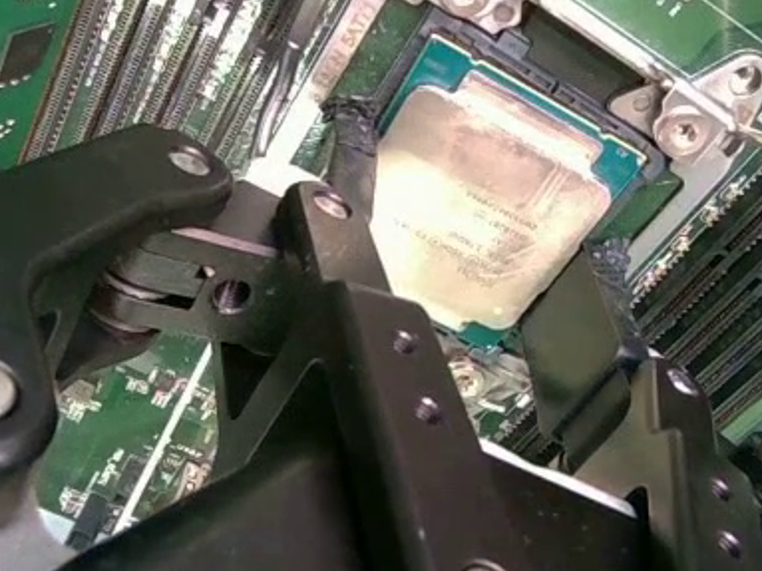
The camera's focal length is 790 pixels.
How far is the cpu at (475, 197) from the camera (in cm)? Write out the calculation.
Real size ≈ 4.3 cm
Endpoints: (378, 142), (571, 252)
Size in pixels = √((571 − 378)² + (252 − 142)²) = 222 px
Depth = focal length × real size ÷ size in pixels = 790 × 4.3 ÷ 222 = 15.3 cm
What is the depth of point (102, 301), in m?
0.101
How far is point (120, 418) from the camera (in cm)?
19.4
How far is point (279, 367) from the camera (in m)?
0.097
